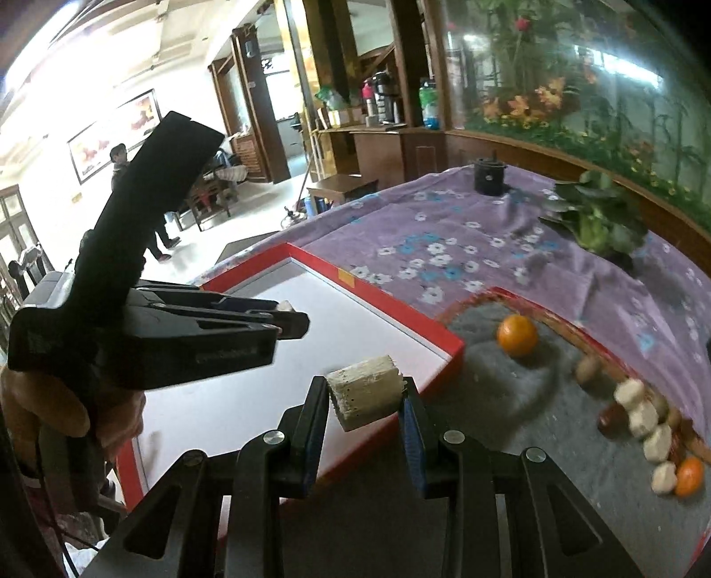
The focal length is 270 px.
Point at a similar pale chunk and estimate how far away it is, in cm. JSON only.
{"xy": [366, 392], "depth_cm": 10.3}
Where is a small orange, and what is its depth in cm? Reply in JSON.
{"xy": [517, 336], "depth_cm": 18.3}
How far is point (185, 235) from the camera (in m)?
2.648
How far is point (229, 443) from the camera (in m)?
0.167
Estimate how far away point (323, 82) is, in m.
1.464
